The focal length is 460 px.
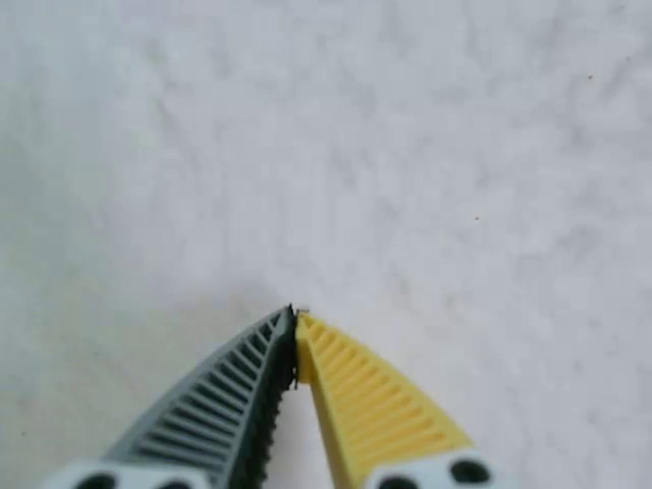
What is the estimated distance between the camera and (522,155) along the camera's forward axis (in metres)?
0.143

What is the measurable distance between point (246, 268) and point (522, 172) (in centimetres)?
9.0

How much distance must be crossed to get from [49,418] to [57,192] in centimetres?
6.8

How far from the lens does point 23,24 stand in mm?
159

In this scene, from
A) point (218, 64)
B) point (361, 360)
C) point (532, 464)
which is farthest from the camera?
point (218, 64)

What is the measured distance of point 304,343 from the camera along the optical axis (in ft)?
0.370

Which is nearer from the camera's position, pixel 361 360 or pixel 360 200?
pixel 361 360

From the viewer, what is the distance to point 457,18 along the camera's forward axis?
152 millimetres

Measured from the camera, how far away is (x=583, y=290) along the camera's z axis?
0.135 meters

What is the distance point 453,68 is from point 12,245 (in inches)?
5.91

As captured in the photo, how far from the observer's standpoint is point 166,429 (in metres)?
0.084

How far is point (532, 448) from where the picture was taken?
12.7cm

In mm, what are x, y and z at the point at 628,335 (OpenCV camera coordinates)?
(86, 26, 132)

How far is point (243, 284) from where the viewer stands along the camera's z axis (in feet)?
0.455

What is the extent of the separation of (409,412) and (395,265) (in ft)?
0.183

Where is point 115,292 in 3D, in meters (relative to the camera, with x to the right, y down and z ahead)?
(-0.064, 0.014, 0.140)

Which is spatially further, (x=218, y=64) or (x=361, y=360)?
(x=218, y=64)

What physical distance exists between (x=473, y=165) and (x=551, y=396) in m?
0.071

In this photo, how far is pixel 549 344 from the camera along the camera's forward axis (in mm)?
132

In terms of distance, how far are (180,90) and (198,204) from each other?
0.040 m

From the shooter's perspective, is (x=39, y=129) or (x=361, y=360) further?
(x=39, y=129)

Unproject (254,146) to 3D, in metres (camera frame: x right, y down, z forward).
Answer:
(-0.023, -0.032, 0.147)

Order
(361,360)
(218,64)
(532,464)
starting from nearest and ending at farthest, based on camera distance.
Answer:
1. (361,360)
2. (532,464)
3. (218,64)
